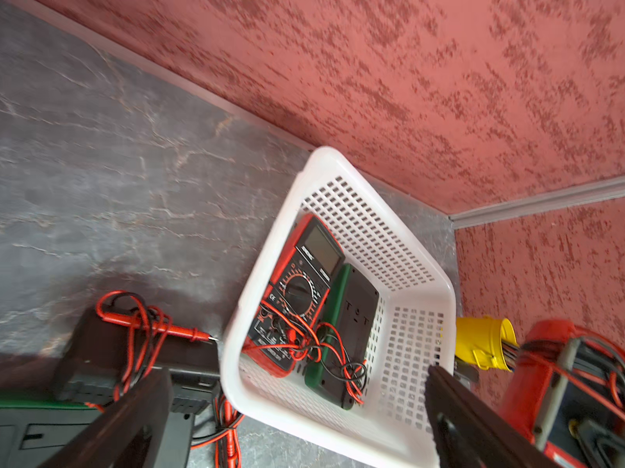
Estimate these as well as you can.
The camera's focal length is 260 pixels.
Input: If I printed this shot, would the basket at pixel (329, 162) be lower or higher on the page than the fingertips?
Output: In the shot, the basket at pixel (329, 162) appears higher than the fingertips.
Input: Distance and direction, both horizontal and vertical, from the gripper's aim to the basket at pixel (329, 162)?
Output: Needs 3.9 centimetres to the right and 1.7 centimetres up to point at the basket at pixel (329, 162).
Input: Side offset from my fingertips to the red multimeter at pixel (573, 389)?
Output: My estimate is 23.5 centimetres to the right.
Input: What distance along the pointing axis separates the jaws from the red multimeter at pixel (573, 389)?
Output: About 7.9 centimetres.
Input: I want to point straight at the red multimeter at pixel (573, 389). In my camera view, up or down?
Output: Shift down, then it points at the red multimeter at pixel (573, 389).
